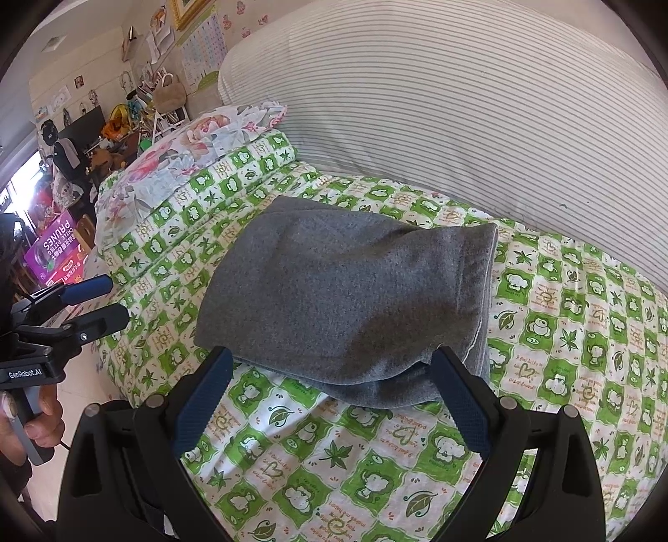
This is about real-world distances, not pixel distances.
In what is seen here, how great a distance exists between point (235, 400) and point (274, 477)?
0.082m

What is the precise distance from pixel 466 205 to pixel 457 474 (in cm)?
34.8

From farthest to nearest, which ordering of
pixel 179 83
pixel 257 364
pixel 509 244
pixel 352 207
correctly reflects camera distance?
pixel 179 83
pixel 352 207
pixel 509 244
pixel 257 364

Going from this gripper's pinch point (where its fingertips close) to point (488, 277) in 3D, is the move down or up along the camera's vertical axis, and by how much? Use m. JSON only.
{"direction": "up", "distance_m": 0.032}

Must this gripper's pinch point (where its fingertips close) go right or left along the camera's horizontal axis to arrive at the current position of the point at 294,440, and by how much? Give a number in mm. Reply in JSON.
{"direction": "left", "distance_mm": 32}

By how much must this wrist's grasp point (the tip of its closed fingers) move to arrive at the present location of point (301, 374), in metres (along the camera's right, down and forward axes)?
(-0.023, 0.042, 0.058)

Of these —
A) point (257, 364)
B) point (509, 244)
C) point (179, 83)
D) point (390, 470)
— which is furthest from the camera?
point (179, 83)

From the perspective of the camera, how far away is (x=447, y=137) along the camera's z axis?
13.41 inches

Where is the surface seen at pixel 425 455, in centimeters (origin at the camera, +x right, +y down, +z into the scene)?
(7.4, 14.1, 15.2)

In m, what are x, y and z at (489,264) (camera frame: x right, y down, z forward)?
(0.146, -0.007, 0.203)

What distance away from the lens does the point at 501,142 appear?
286 millimetres

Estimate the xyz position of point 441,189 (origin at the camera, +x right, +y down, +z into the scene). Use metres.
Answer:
(0.192, -0.143, 0.397)

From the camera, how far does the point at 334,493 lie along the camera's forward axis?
144mm

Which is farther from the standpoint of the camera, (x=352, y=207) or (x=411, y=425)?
(x=352, y=207)

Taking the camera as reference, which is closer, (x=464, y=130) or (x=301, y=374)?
(x=301, y=374)

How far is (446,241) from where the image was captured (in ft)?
0.749

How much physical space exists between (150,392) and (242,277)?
0.187 meters

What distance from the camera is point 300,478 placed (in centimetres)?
15.7

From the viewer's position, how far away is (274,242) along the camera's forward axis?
0.274 m

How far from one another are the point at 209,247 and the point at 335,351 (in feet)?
0.990

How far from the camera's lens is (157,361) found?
256 mm

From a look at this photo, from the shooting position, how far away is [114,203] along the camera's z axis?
1.046 ft

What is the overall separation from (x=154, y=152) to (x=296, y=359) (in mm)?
456

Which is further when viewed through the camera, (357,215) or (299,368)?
(357,215)

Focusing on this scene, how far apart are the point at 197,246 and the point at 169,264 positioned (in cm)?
6.1

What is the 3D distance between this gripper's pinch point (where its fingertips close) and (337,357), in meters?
0.073

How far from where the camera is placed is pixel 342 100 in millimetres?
410
